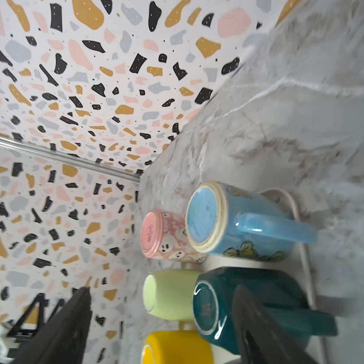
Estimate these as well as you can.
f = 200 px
From the fingertips, the distance to the pink mug at pixel (159, 236) comes to 0.261 m.
Depth-wise, along the approach, the blue mug at pixel (238, 220) lies in front of the fingers by 0.111 m.
Compared with the fingertips, the blue mug at pixel (238, 220) sits off to the side by 0.082 m to the right.
